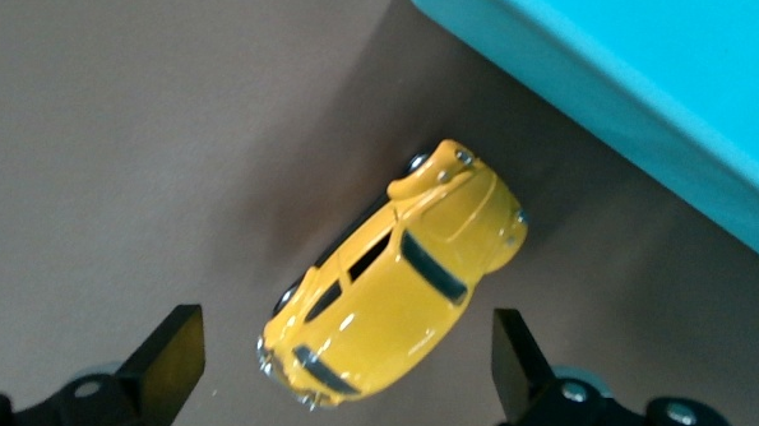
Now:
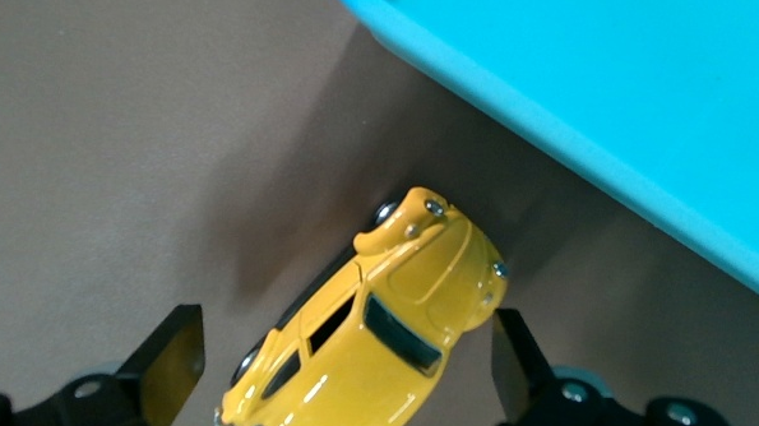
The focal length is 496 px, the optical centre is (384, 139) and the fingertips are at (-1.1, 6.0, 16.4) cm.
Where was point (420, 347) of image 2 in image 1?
[448, 281]
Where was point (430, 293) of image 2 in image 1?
[458, 233]
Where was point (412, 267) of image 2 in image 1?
[443, 208]
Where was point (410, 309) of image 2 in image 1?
[440, 246]
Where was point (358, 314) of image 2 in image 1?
[394, 247]
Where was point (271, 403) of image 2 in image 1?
[313, 326]
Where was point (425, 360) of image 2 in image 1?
[453, 292]
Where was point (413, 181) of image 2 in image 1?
[443, 136]
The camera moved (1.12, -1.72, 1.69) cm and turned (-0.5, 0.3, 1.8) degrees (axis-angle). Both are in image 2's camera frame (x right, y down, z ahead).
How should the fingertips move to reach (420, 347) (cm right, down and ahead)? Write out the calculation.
Same point in image 1: (448, 281)
Lens distortion: small
Without the rotation = (448, 281) rotated by (0.5, -0.3, -1.8) degrees = (450, 274)
Disparity in y = 274 - 347 = -73 px
Pixels from centre = 274 - 139 = 135 px
Depth = (focal length * move down - pixels from centre * move ahead) / disparity = (496 * (-1.72) - 135 * 1.69) / (-73) = (-853.12 - 228.15) / (-73) = -1081.27 / (-73) = 14.8 cm
Right of the camera = (x - centre x) * depth / focal length = (420 - 384) * 14.8 / 496 = 1.1 cm
Down from the camera = (y - centre y) * depth / focal length = (347 - 139) * 14.8 / 496 = 6.2 cm
From the fingertips = (right, down, depth) - fingertips = (1.1, 6.2, 14.8) - (-1.1, 6.0, 16.4) = (2.2, 0.2, -1.6) cm
Would the fingertips close on that exact spot? maybe
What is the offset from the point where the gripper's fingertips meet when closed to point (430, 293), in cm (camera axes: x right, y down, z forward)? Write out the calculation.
Same point in image 1: (458, 233)
Lens distortion: small
Without the rotation = (458, 233) rotated by (0.5, -0.3, -1.8) degrees = (458, 226)
Disparity in y = 226 - 293 = -67 px
Pixels from centre = 226 - 139 = 87 px
Depth = (focal length * move down - pixels from centre * move ahead) / disparity = (496 * (-1.72) - 87 * 1.69) / (-67) = (-853.12 - 147.03) / (-67) = -1000.15 / (-67) = 14.9 cm
Right of the camera = (x - centre x) * depth / focal length = (430 - 384) * 14.9 / 496 = 1.4 cm
Down from the camera = (y - centre y) * depth / focal length = (293 - 139) * 14.9 / 496 = 4.6 cm
From the fingertips = (right, down, depth) - fingertips = (1.4, 4.6, 14.9) - (-1.1, 6.0, 16.4) = (2.5, -1.4, -1.5) cm
Would the fingertips close on that exact spot? maybe
